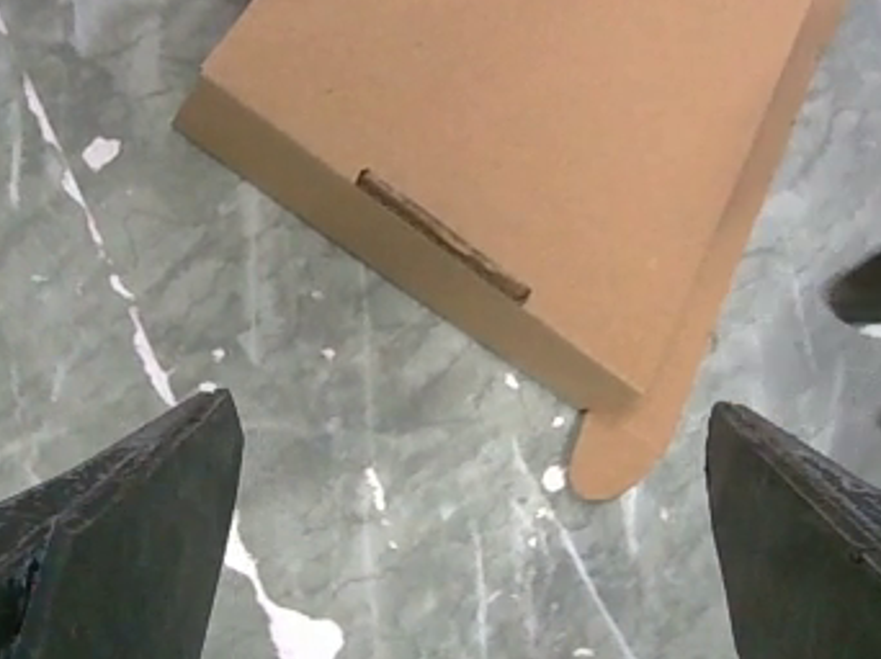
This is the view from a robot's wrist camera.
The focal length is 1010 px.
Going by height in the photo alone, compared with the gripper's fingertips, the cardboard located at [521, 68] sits higher.
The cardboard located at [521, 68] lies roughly 13 centimeters from the fingertips.
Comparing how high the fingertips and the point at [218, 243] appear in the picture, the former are lower.
